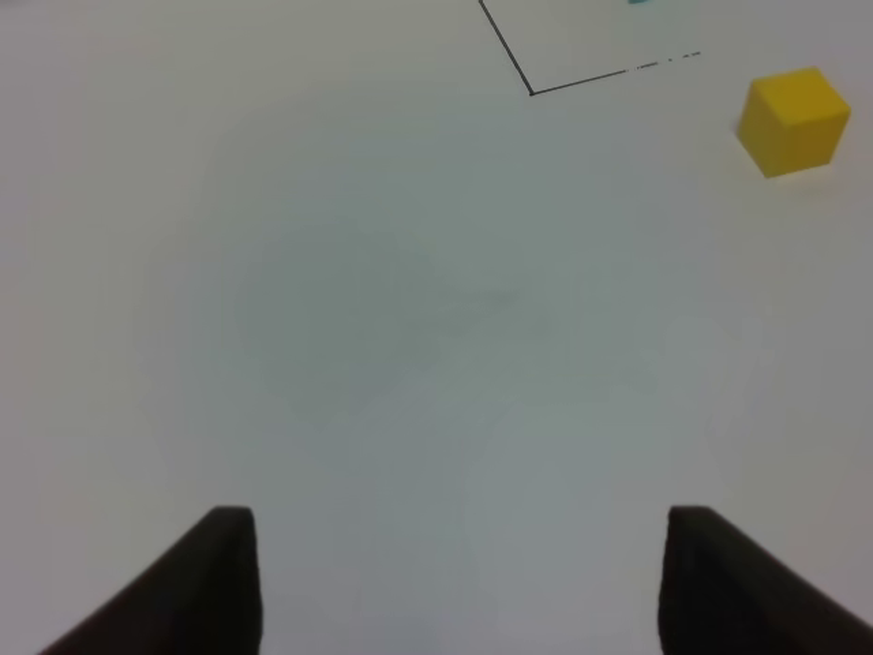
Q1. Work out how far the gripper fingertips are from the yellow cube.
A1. ~0.415 m

